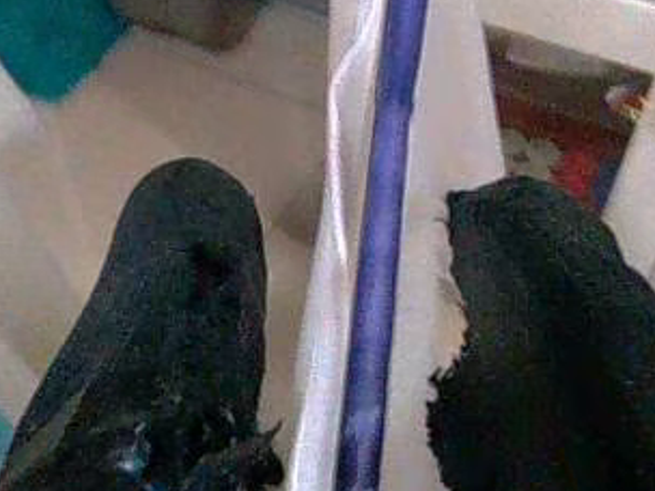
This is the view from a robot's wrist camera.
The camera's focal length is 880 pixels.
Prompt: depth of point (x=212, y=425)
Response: It's roughly 0.067 meters from the lens.

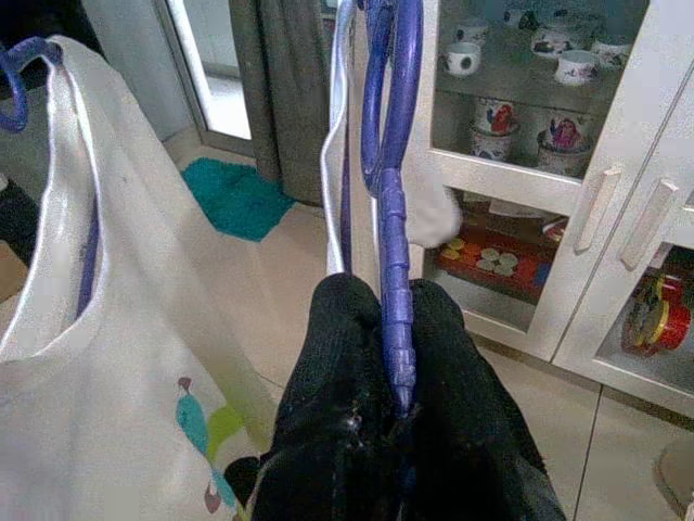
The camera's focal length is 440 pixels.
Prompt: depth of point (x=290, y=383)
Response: It's roughly 0.067 meters from the lens.

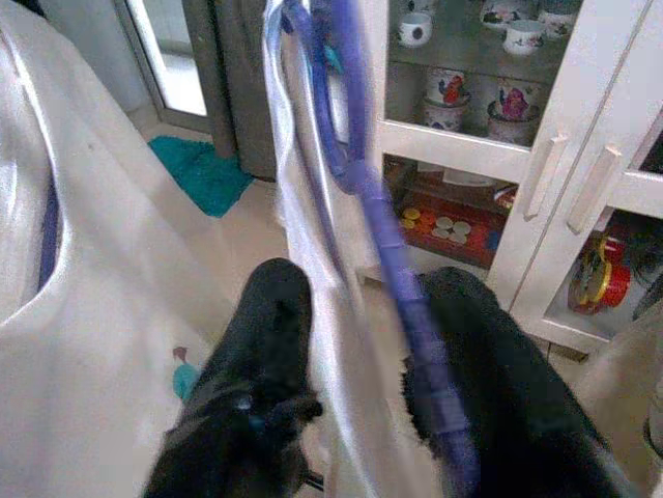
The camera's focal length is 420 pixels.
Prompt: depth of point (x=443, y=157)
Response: It's roughly 0.702 meters from the lens.

